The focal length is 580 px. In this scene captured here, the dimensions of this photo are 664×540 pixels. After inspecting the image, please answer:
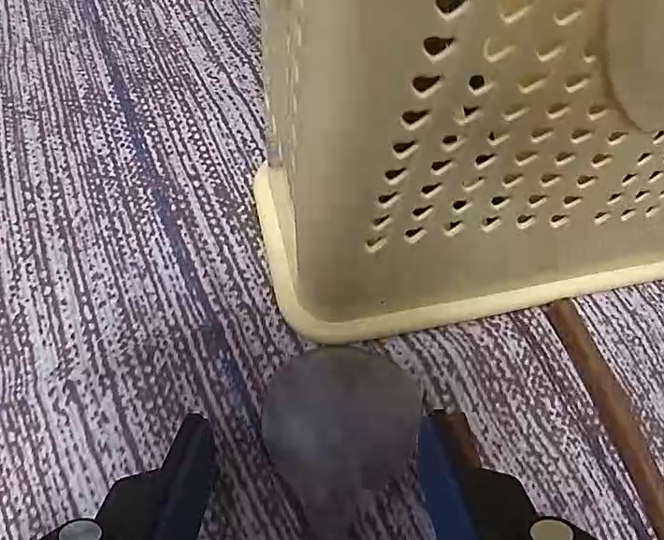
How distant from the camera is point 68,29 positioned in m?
0.204

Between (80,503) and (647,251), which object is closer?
(80,503)

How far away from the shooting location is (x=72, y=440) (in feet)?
0.396

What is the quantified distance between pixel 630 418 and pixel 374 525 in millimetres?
75

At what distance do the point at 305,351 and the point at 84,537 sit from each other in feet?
0.247

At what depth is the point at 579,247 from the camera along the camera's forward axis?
136 mm

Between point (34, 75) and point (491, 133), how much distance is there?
0.571 feet

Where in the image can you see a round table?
[90,100]

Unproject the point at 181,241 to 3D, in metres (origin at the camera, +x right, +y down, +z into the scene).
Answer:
(-0.041, -0.008, 0.152)

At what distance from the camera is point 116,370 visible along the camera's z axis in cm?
13.1

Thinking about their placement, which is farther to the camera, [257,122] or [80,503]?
[257,122]

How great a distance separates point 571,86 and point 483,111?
16mm

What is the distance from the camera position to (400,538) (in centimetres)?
11.7

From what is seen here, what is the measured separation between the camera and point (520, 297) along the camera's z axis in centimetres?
14.9

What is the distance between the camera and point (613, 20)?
0.069 metres

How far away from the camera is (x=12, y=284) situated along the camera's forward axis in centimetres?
14.0

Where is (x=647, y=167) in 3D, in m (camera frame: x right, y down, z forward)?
(0.068, -0.022, 0.109)

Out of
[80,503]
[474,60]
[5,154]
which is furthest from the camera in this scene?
[5,154]

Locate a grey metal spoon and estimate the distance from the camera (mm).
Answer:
(328, 493), 121 mm
